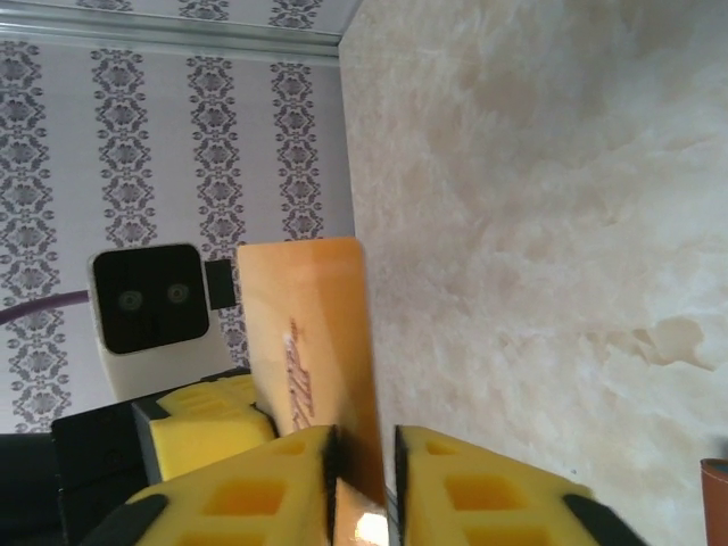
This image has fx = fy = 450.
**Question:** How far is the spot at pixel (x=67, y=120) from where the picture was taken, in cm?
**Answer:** 65.6

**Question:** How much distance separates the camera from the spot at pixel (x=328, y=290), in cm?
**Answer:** 8.4

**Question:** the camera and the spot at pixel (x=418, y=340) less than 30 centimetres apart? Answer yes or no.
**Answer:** No.

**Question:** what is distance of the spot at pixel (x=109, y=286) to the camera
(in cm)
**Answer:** 17.6

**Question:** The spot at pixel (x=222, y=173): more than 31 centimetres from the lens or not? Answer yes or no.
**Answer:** Yes.

